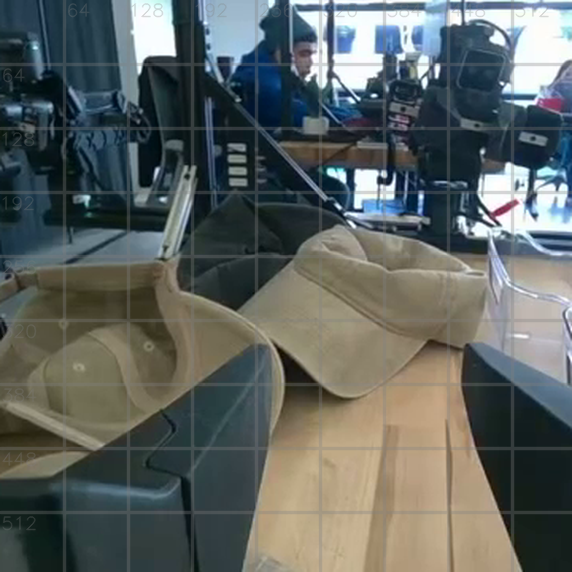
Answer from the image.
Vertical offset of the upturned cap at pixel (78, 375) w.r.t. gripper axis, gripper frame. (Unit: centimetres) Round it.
Down: 14 cm
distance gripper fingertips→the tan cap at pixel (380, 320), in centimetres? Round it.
36 cm
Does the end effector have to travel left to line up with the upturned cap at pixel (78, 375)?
Yes
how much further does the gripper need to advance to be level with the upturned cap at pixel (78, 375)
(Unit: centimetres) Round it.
24 cm
